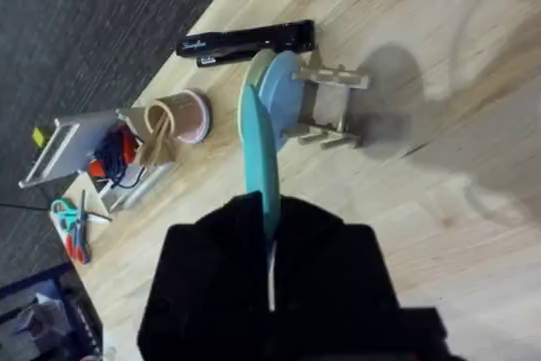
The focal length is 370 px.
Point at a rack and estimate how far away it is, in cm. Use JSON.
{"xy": [331, 100], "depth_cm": 43.8}
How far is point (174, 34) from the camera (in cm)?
187.0
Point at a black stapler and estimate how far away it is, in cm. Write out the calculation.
Pixel: (246, 42)
Edge pixels: (175, 53), (315, 36)
Apparent size = sqrt((315 - 175)^2 + (53 - 36)^2) = 141 px
Real size ≈ 18.1 cm
Distance = focal length * real size / apparent size = 370 * 18.1 / 141 = 47.5 cm
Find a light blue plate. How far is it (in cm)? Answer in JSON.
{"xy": [283, 85], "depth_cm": 37.4}
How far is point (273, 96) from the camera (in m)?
0.361
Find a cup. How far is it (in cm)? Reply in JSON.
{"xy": [179, 118], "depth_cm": 50.6}
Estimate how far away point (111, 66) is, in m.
2.193
